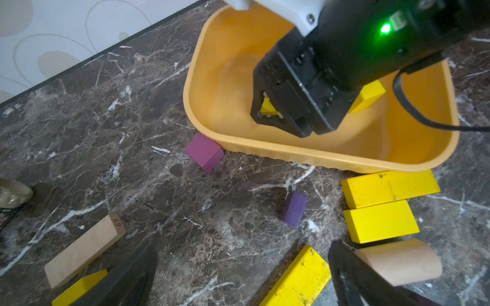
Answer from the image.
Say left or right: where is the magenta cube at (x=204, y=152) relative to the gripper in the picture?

Left.

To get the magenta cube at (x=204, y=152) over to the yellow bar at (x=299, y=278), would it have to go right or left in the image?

Right.

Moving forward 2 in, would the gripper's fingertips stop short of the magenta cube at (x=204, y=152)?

Yes.

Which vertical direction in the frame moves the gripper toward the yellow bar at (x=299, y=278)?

Down.

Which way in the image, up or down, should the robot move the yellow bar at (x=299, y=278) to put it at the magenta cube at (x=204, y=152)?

Up.

